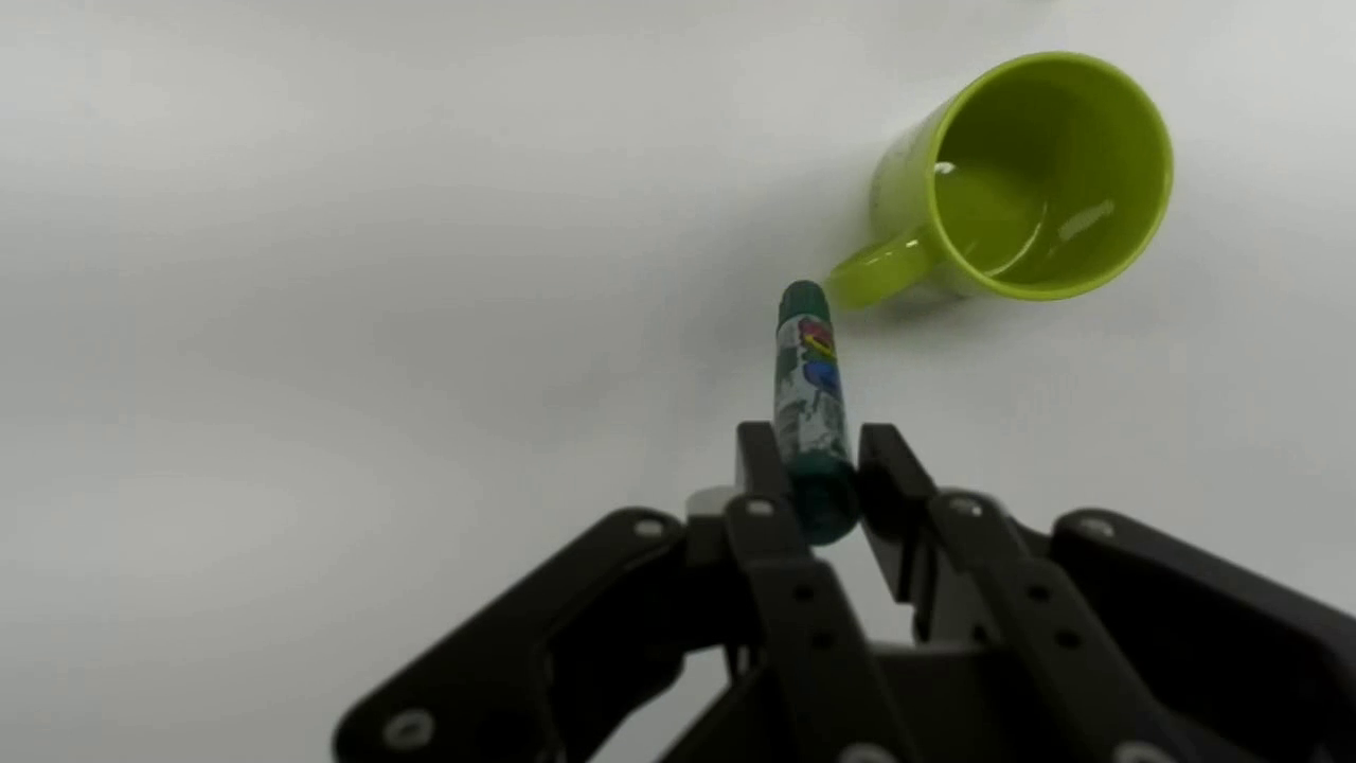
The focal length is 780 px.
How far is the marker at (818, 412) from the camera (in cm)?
18.4
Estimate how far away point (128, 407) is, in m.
0.38
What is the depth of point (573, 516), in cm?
38.5
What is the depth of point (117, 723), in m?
0.41
